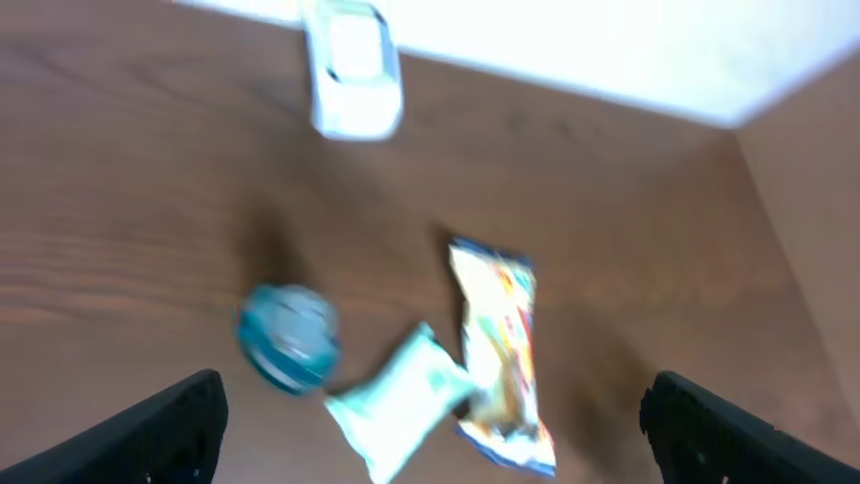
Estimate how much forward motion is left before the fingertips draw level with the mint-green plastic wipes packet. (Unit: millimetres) 204
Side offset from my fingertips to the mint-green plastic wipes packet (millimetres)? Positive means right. -37
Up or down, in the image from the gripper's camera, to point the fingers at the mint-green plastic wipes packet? down
